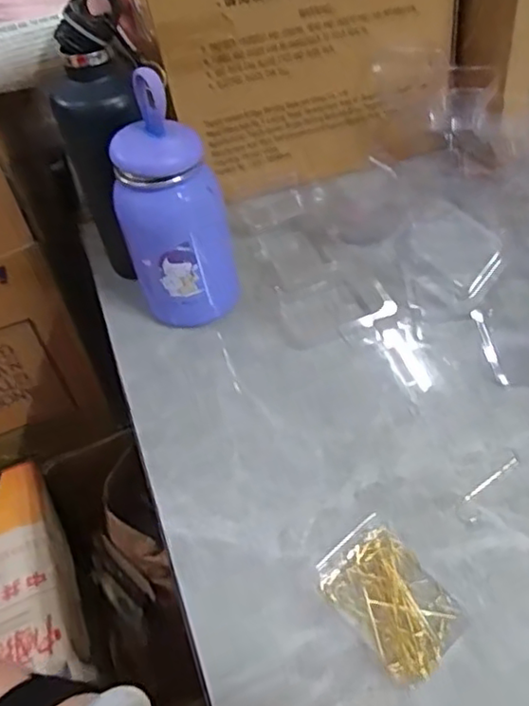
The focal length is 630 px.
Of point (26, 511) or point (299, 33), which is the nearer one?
point (299, 33)

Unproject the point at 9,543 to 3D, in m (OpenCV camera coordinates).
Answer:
(-0.261, 0.195, 0.728)

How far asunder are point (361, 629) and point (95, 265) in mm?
381

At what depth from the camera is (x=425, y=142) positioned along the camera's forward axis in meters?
0.628

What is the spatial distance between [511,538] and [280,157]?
41.7cm

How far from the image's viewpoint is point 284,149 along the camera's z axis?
61.3 cm

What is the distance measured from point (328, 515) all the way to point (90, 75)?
34.9 cm

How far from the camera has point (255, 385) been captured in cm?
47.1

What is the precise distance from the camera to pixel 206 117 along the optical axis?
1.865 ft

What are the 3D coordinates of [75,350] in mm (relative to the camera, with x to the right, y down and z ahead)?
(-221, -8, 795)

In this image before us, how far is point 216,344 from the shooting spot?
50.1 cm

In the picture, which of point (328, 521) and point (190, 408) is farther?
point (190, 408)

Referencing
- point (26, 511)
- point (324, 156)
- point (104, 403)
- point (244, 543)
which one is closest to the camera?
point (244, 543)

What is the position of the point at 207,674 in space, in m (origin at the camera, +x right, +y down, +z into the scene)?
(-0.026, 0.161, 0.345)

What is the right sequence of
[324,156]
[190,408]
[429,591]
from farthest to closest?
1. [324,156]
2. [190,408]
3. [429,591]

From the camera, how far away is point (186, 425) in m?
0.457

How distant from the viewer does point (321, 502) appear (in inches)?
15.75

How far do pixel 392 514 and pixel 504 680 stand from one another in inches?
4.08

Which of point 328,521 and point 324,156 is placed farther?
point 324,156

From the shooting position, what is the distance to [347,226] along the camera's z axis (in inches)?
22.63

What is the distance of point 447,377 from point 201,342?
7.57 inches

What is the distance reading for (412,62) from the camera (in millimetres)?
575

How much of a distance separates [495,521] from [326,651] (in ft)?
0.400
